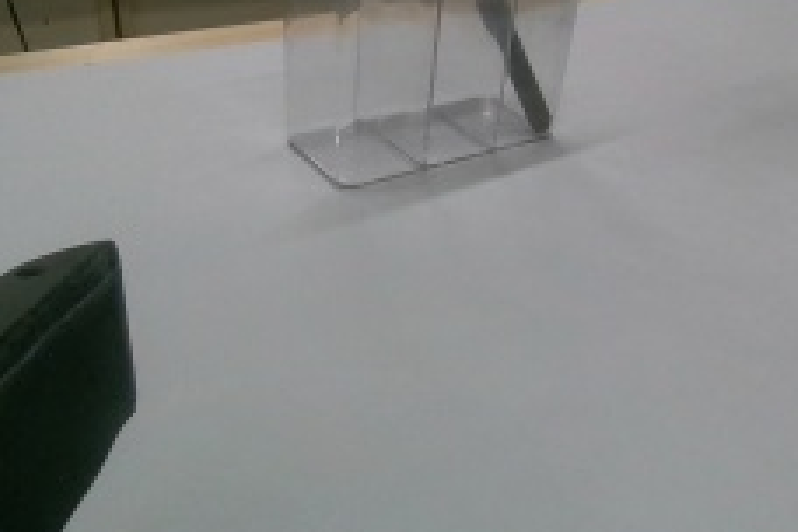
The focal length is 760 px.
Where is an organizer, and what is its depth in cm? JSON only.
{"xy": [428, 33], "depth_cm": 31.1}
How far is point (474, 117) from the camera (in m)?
0.349
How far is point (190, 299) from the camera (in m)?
0.262
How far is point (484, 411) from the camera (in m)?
0.227
